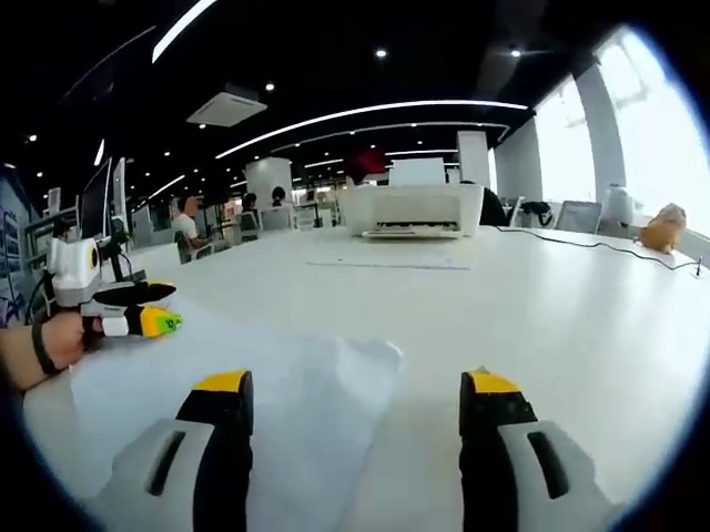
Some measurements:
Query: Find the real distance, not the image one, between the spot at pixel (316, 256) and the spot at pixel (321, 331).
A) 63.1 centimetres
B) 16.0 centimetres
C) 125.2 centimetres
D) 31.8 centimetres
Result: D
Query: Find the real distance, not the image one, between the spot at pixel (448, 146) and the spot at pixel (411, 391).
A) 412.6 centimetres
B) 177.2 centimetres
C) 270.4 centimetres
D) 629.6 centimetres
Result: D
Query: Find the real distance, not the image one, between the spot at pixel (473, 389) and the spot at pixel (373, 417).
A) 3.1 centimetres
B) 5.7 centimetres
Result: B
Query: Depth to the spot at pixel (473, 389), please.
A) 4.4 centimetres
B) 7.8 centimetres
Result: B
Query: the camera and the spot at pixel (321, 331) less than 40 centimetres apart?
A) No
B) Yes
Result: B
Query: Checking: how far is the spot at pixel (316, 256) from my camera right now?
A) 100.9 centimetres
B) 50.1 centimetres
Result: B
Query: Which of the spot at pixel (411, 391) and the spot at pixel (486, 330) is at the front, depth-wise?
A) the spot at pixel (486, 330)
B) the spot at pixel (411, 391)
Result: B
